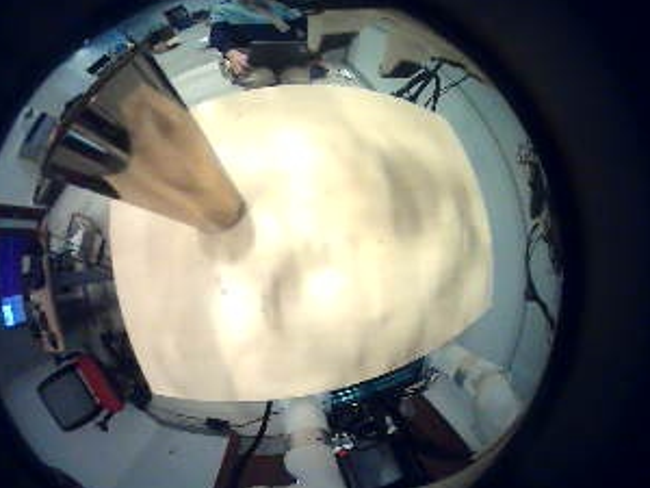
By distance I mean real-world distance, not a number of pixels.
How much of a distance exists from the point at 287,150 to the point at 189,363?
19.75 inches

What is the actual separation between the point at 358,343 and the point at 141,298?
1.589 ft

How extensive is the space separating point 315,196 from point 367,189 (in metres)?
0.115

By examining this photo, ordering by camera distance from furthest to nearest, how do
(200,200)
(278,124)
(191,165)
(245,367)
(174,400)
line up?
(174,400), (278,124), (245,367), (200,200), (191,165)

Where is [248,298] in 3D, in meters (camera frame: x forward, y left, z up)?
(0.256, 0.134, -0.097)

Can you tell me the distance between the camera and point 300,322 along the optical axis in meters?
0.280

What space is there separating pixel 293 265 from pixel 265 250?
0.058 m

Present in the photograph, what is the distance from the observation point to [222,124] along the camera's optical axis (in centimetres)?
28.0

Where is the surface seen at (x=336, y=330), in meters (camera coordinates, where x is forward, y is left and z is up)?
(0.300, -0.032, -0.167)

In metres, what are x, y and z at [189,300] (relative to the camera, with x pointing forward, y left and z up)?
(0.219, 0.249, -0.103)

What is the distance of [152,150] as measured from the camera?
54 mm

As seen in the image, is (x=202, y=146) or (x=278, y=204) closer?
(x=202, y=146)

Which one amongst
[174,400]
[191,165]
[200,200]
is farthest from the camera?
[174,400]

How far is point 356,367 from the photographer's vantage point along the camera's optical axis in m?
0.305

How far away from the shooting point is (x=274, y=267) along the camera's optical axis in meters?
0.277

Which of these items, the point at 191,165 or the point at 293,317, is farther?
the point at 293,317

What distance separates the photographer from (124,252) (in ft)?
0.572

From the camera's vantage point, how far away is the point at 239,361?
0.767 feet

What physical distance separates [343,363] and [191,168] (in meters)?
0.404

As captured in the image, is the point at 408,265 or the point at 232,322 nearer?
the point at 232,322

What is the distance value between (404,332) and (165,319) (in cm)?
53.3

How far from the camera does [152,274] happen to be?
197 mm

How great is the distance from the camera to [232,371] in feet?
0.740
